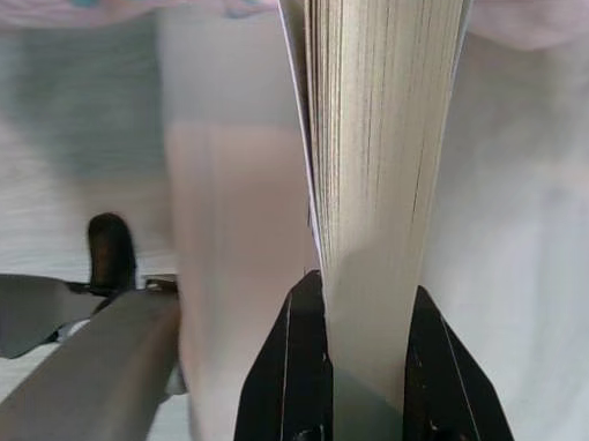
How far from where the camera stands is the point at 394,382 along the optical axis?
2.91 inches

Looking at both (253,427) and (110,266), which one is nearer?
(253,427)

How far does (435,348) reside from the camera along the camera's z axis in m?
0.073

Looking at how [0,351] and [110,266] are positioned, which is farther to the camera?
[110,266]

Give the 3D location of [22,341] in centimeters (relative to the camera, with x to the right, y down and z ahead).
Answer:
(-26.4, 11.8, 46.5)

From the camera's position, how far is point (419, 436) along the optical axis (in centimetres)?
6.7

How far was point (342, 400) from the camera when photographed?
0.244ft

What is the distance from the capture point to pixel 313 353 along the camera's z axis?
7.5 centimetres

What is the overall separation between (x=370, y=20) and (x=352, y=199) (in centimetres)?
2.4

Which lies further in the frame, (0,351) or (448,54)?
(0,351)

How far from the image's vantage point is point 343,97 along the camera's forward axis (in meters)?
0.066

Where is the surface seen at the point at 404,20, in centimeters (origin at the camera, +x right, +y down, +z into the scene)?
(1.5, -2.7, 6.2)

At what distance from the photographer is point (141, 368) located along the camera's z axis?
243 millimetres

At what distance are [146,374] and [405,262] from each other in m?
0.210

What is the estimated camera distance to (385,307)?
7.2cm

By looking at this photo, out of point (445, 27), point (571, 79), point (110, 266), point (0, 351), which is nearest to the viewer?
point (445, 27)

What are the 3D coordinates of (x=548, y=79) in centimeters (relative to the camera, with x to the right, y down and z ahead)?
(11.1, -6.2, 20.0)

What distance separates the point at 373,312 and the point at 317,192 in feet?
0.067

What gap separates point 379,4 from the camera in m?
0.061

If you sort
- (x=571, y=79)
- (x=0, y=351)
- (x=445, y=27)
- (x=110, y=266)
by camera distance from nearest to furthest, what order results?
1. (x=445, y=27)
2. (x=571, y=79)
3. (x=0, y=351)
4. (x=110, y=266)

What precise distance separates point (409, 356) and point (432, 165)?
0.099 ft

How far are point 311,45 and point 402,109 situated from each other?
1.6 cm
